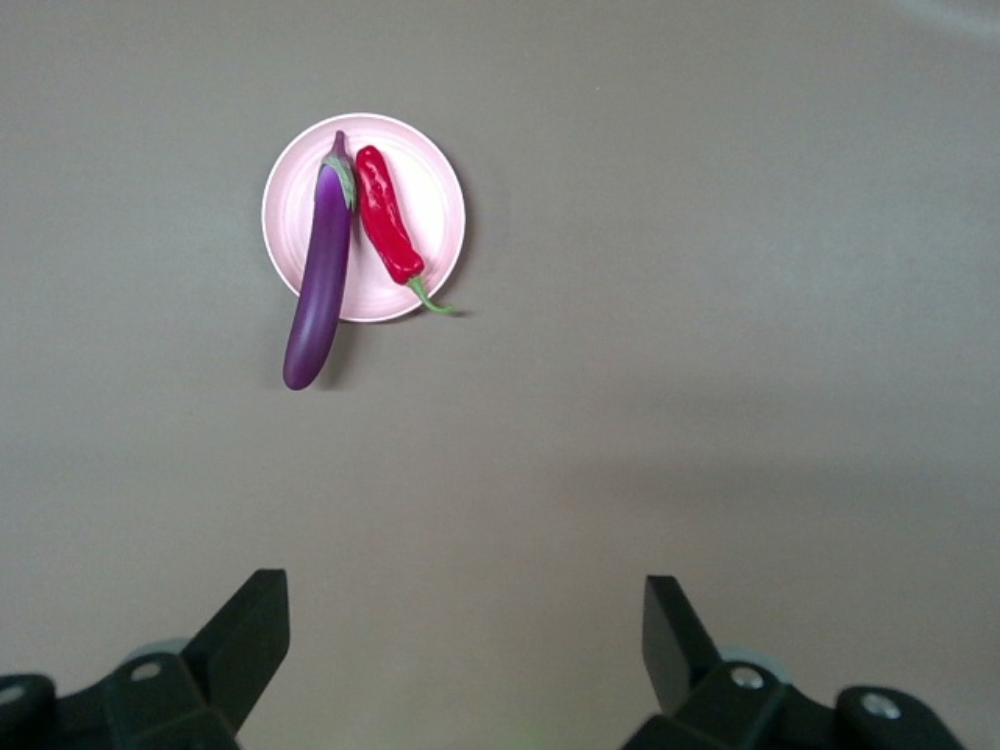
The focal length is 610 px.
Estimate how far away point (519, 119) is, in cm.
60.0
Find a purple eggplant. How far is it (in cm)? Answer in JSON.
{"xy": [335, 199], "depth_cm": 57.2}
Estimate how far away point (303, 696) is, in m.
0.665
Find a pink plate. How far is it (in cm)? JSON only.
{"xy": [428, 191], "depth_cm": 60.3}
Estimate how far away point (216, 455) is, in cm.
64.0
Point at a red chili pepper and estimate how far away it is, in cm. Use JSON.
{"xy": [383, 225], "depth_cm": 58.0}
